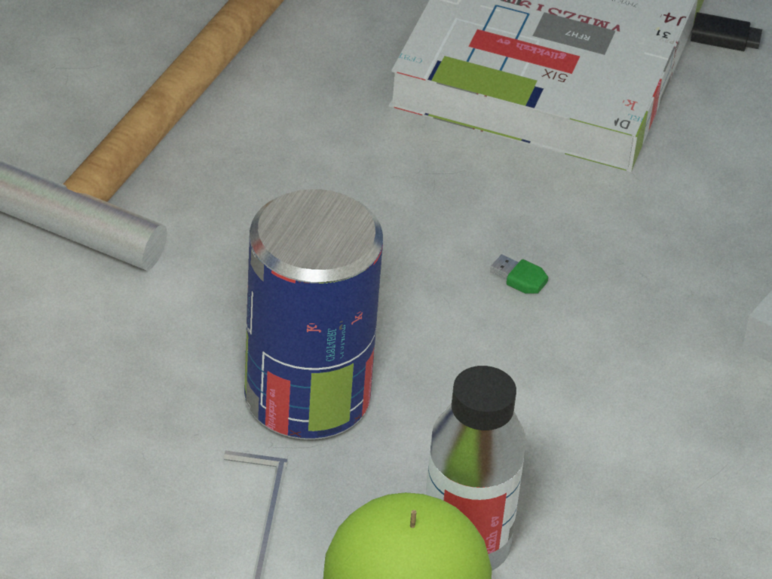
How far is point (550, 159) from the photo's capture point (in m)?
1.581

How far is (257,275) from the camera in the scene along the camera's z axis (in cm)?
134.9

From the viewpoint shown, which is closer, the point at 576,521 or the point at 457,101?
the point at 576,521

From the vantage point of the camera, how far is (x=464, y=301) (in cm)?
149.4

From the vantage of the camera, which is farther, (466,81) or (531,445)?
(466,81)

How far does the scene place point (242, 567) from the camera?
4.439 ft

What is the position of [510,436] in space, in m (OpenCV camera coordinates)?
(0.059, 0.070, 1.304)

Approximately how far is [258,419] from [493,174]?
9.41 inches

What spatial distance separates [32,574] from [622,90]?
0.468 meters

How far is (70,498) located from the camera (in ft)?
4.521

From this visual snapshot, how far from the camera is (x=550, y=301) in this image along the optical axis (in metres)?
1.498

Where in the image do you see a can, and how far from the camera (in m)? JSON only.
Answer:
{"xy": [311, 313], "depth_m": 1.345}

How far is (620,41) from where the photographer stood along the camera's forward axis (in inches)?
63.67

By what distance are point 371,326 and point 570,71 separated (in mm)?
285

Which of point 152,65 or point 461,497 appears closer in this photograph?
point 461,497

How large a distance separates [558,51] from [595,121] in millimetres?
63

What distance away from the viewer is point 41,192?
59.00 inches

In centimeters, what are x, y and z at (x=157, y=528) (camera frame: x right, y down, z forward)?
(-11.4, 11.9, 136.7)

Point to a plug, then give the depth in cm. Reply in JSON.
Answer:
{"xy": [724, 32], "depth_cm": 165.6}
